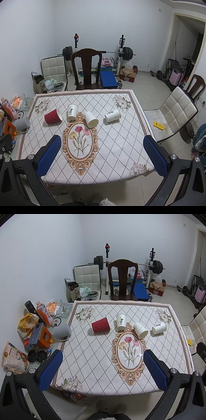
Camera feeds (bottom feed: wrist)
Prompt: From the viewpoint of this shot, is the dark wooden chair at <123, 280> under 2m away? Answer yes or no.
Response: Yes.

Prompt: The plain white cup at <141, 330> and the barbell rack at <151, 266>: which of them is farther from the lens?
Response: The barbell rack.

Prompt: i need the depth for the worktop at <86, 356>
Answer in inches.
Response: 20.4in.

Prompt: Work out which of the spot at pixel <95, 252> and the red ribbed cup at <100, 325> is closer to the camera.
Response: The red ribbed cup at <100, 325>.

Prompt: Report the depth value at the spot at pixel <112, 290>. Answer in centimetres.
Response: 139.3cm.

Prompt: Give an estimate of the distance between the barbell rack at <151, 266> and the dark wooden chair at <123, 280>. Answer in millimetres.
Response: 1104mm.

